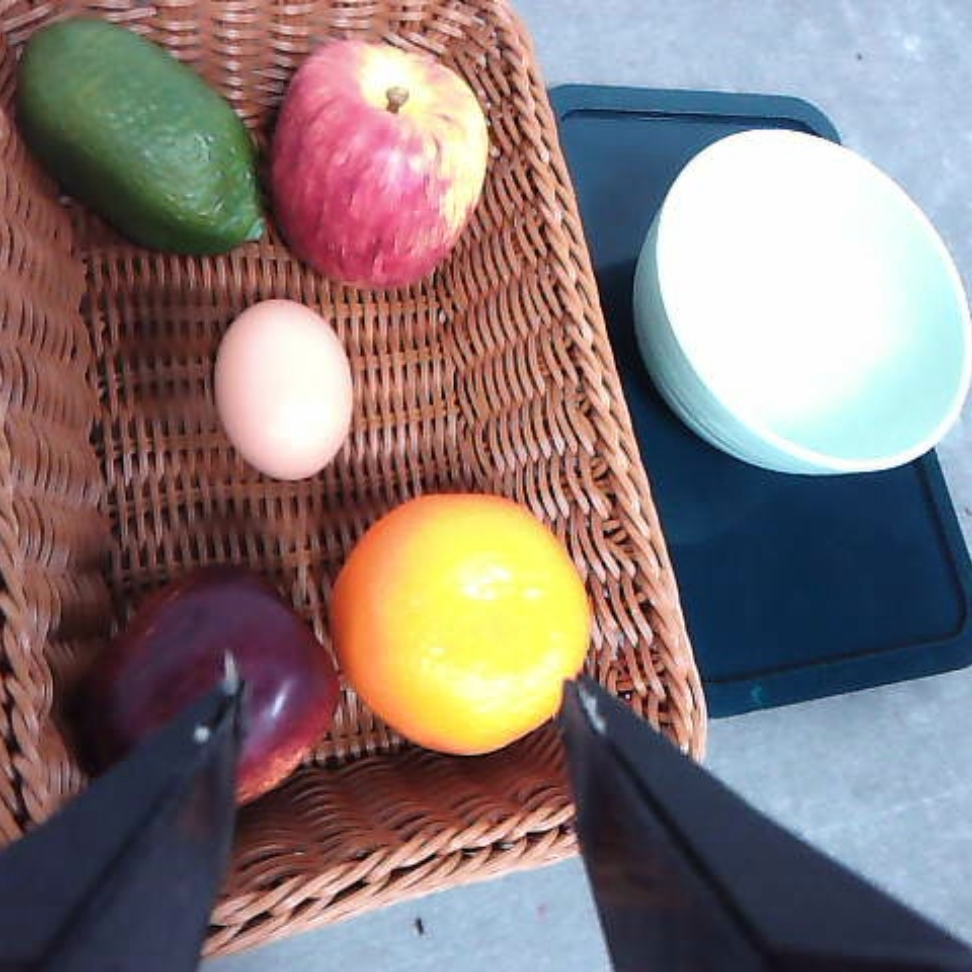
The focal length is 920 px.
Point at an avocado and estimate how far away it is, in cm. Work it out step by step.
Position in the image: (140, 136)
Edge pixels: (90, 210), (193, 72)
Apparent size = √((193 − 90)² + (210 − 72)²) = 172 px
True size ≈ 5.4 cm
Depth = focal length × true size / apparent size = 920 × 5.4 / 172 = 28.9 cm
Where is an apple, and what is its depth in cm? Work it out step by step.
Position in the image: (379, 160)
Edge pixels: (347, 283), (405, 51)
Apparent size = √((405 − 347)² + (283 − 51)²) = 239 px
True size ≈ 7.6 cm
Depth = focal length × true size / apparent size = 920 × 7.6 / 239 = 29.3 cm
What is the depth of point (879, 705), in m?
0.375
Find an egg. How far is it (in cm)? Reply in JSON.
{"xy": [284, 387], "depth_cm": 28.0}
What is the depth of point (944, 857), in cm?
36.4
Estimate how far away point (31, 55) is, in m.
0.277
